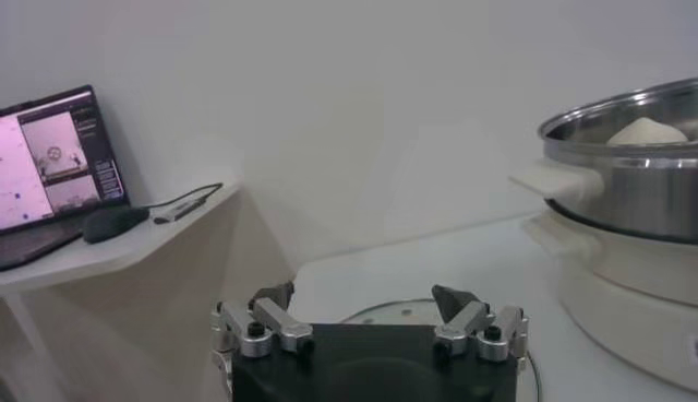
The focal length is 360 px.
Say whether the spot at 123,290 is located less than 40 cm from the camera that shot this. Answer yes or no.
no

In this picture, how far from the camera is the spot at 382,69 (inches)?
Depth: 25.8 in.

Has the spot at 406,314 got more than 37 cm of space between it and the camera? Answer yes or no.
yes

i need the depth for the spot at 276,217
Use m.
About 0.761 m.

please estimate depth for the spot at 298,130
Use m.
Its depth is about 0.704 m.

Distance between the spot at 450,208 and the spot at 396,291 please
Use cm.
I'd say 23.1 cm.

